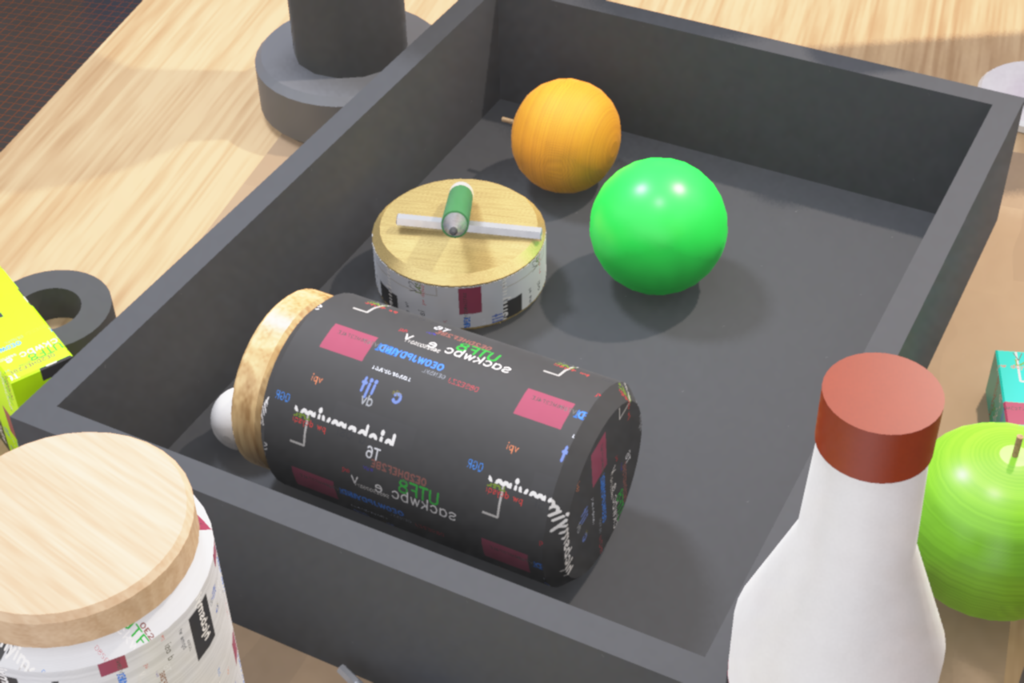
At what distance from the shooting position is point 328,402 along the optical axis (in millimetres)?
619

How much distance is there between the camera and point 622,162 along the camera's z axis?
0.87m

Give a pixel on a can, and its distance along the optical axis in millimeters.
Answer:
(462, 265), 743 millimeters

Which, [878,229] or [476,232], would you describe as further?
[878,229]

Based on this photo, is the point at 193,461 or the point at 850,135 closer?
the point at 193,461

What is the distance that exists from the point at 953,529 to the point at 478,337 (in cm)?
19.9

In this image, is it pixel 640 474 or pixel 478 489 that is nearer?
pixel 478 489

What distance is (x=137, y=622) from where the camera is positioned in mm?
475

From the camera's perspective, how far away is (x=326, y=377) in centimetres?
62.2

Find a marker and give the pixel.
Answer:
(458, 210)

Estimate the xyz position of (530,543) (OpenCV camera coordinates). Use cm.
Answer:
(0.7, 7.6, 59.4)

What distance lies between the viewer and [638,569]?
64.6 cm

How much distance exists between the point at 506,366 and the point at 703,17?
0.45 meters

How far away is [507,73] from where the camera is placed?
903 mm

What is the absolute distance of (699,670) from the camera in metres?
0.52

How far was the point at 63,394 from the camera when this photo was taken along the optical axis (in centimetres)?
62.6

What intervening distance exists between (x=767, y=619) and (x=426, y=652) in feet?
0.59

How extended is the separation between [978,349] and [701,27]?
22.5 centimetres

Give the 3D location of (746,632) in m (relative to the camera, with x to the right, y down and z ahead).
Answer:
(0.066, 0.082, 0.445)
